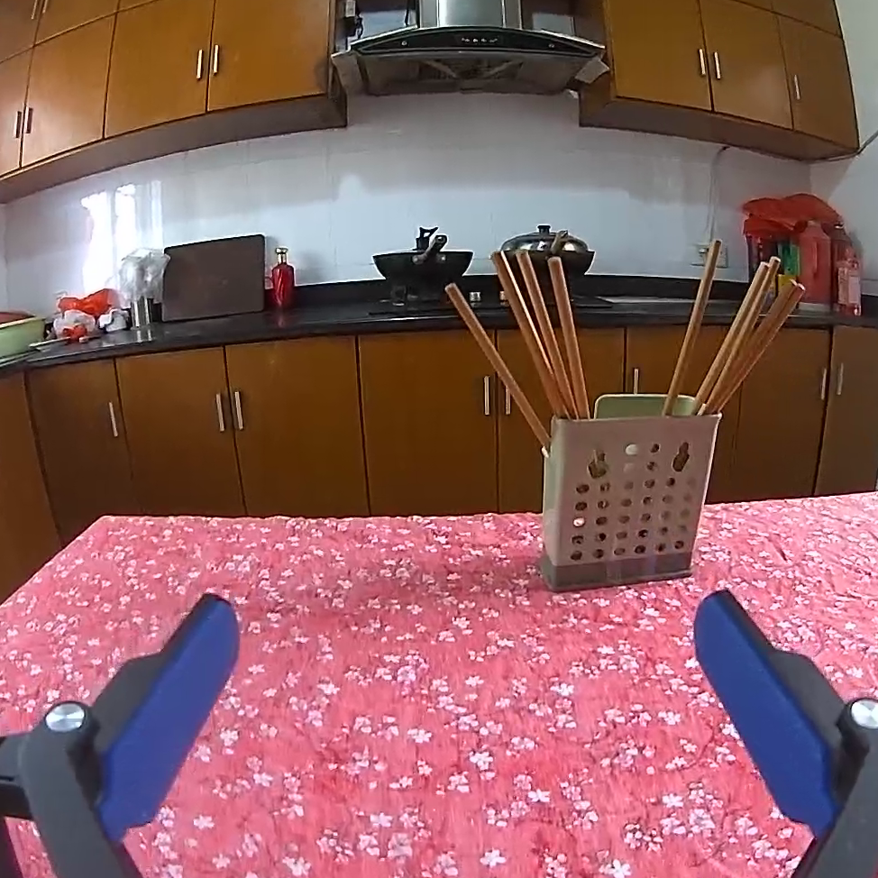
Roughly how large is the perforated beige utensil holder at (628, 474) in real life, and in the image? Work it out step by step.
Physical size: about 14.9 cm
Edge pixels: (628, 582), (632, 396)
Size in pixels = sqrt((632 - 628)^2 + (582 - 396)^2) = 186 px
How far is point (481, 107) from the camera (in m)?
1.75
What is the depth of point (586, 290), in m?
1.97
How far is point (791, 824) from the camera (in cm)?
18.7
